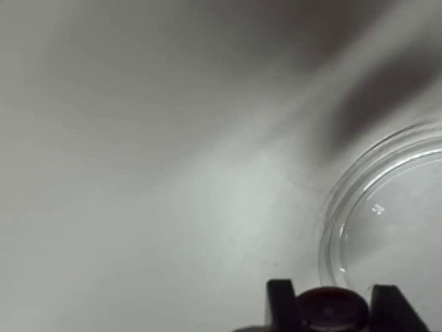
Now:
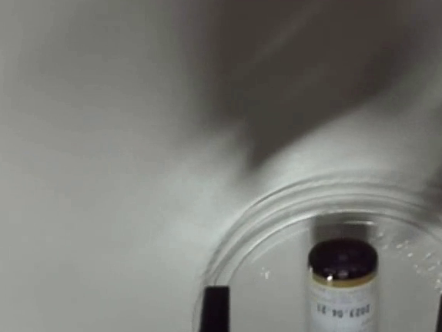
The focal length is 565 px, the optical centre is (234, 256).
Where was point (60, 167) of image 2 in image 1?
[210, 132]
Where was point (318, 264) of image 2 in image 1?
moved
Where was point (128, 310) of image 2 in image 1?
[260, 252]
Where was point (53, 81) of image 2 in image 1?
[208, 62]
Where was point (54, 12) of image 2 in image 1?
[212, 8]
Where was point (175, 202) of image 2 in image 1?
[302, 155]
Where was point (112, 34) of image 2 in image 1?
[257, 20]
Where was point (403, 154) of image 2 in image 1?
out of view
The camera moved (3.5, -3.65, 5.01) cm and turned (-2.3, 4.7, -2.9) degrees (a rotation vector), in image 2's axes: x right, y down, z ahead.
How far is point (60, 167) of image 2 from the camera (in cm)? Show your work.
In image 1: (210, 132)
Lens distortion: small
Corrected for the turn = (210, 132) rotated by (2.3, -4.7, 2.9) degrees = (170, 105)
Disparity in x = 170 - 60 = 110 px
Pixels from centre = 170 - 234 = -64 px
Depth = (focal length × move right - pixels from centre × move ahead) / disparity = (565 × 3.5 - (-64) × 5.01) / 110 = (1977.5 - (-320.64)) / 110 = 2298.14 / 110 = 20.9 cm
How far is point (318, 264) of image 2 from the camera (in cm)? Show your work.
In image 1: it moved, so can't triangulate
Depth ≈ 20.2 cm
